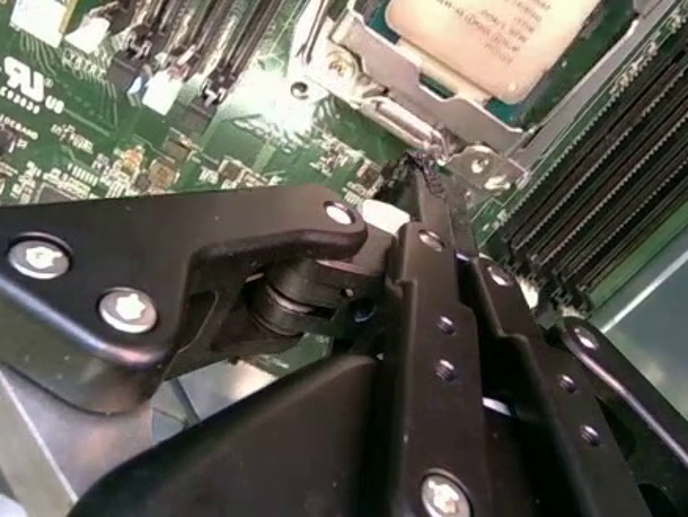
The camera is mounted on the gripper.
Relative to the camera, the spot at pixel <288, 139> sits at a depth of 179 millimeters.
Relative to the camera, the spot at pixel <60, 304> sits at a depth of 68 millimeters.
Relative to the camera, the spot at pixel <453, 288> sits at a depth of 109 millimeters.
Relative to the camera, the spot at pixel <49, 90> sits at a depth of 176 millimeters.
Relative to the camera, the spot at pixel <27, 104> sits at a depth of 179 millimeters.
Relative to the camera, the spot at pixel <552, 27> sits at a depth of 149 millimeters.
